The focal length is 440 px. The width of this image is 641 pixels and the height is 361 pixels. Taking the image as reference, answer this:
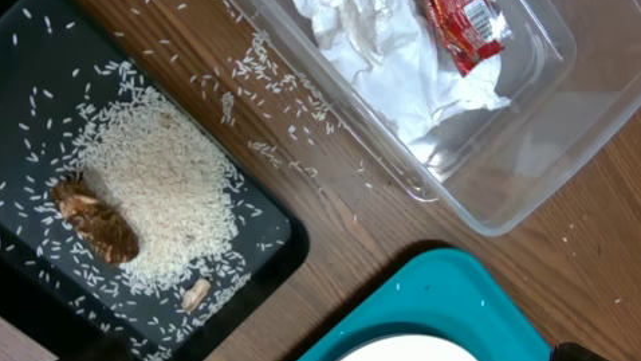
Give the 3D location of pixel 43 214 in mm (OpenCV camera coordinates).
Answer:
(-198, 24, 319)

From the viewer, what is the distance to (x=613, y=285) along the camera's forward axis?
409mm

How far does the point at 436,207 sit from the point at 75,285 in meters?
0.29

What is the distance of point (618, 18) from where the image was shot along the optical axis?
28.8cm

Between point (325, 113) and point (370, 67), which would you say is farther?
point (325, 113)

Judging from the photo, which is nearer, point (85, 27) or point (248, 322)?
point (85, 27)

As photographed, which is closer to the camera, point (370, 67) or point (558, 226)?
point (370, 67)

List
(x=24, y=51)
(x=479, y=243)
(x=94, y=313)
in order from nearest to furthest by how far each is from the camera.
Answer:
(x=24, y=51) < (x=94, y=313) < (x=479, y=243)

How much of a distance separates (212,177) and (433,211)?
18.4 centimetres

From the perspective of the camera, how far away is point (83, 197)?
312 millimetres

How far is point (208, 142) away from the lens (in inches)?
12.95

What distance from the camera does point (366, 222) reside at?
0.36 meters

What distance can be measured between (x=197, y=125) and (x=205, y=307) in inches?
5.62

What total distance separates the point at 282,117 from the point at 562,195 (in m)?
0.26

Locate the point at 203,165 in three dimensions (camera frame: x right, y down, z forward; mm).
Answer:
(-87, -11, 330)

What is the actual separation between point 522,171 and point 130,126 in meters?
0.29

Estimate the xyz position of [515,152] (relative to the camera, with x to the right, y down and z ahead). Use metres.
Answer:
(0.160, -0.023, 0.349)

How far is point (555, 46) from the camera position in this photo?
352 millimetres

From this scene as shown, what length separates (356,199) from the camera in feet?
1.17

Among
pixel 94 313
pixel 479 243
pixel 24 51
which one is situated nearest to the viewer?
pixel 24 51

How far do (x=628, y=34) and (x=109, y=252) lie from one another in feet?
1.27

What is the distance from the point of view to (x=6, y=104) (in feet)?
1.01

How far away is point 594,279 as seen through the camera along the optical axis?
0.40 m
